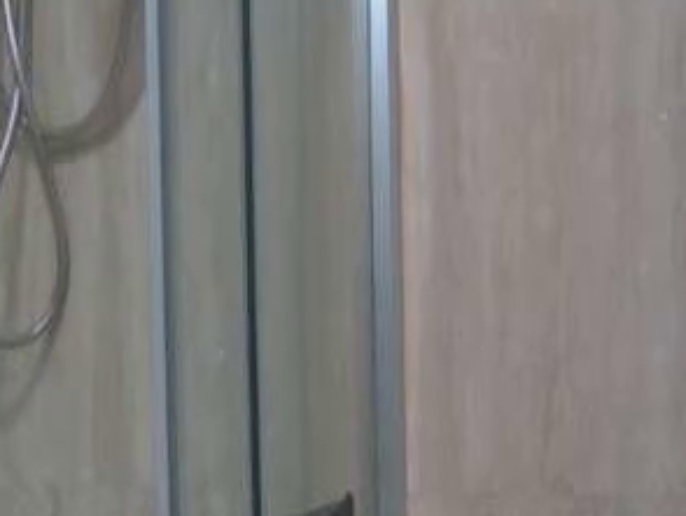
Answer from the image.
Where along the depth axis is point x=516, y=22, counting from the camera?
A. 7.7 inches B. 36.9 inches C. 16.8 inches
B. 36.9 inches
Measure how far point x=516, y=22 and point x=367, y=218 are from each other.
A. 19.7 inches B. 10.4 inches
B. 10.4 inches
Looking at this photo, what's the depth of point x=367, y=218?
A. 58.6 inches B. 38.5 inches
B. 38.5 inches
